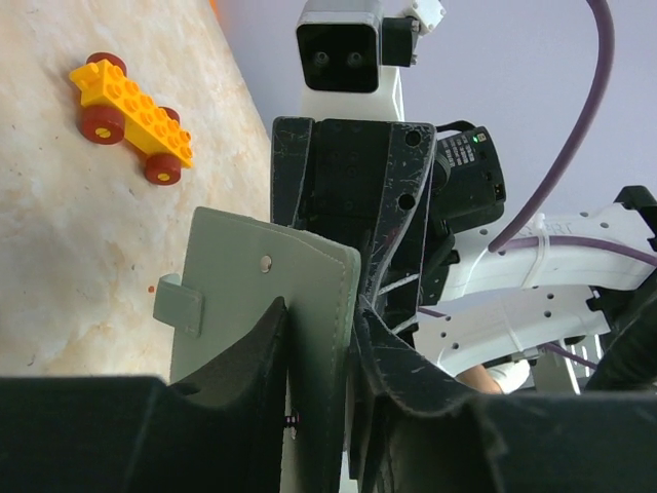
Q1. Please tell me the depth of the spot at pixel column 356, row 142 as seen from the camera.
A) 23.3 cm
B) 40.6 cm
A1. A)

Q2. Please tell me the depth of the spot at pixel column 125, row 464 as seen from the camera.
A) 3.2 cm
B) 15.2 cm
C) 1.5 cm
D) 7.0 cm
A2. A)

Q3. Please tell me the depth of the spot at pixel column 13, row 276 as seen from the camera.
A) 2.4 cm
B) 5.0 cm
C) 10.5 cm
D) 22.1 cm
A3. D)

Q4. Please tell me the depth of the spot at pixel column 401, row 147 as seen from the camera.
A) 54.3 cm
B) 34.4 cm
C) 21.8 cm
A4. C)

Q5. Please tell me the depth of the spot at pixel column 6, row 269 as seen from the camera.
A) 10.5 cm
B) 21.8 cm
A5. B)

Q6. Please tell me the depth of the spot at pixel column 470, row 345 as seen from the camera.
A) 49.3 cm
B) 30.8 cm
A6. A)

